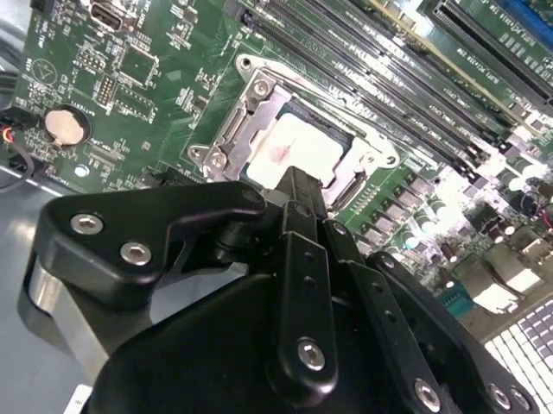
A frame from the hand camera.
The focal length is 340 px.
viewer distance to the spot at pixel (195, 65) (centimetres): 17
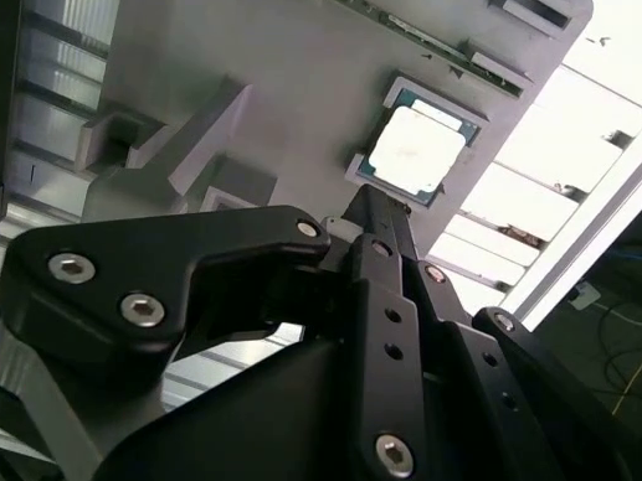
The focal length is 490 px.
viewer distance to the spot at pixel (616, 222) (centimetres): 30
